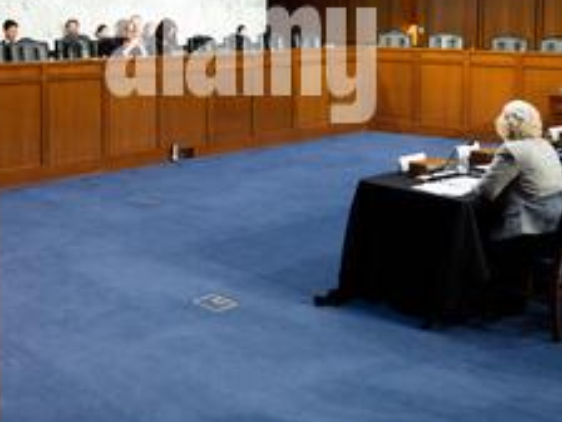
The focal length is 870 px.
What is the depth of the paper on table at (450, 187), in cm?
431.6
